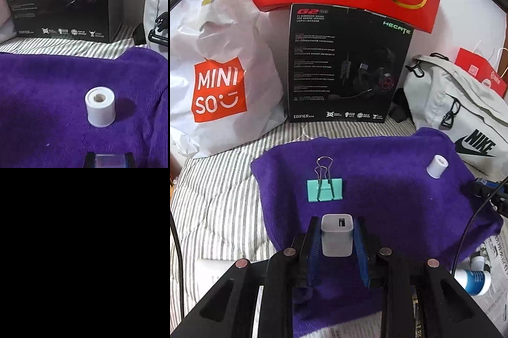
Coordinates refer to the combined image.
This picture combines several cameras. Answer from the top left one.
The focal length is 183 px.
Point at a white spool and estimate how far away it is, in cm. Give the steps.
Location: (100, 106)
Edge pixels: (99, 86), (101, 127)
Apparent size = √((101 - 99)² + (127 - 86)²) = 41 px
Physical size ≈ 4.2 cm
Distance from the camera = focal length × physical size / apparent size = 183 × 4.2 / 41 = 18.7 cm
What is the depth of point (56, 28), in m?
0.30
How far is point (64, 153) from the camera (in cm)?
17.5
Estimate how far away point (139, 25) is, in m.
0.30
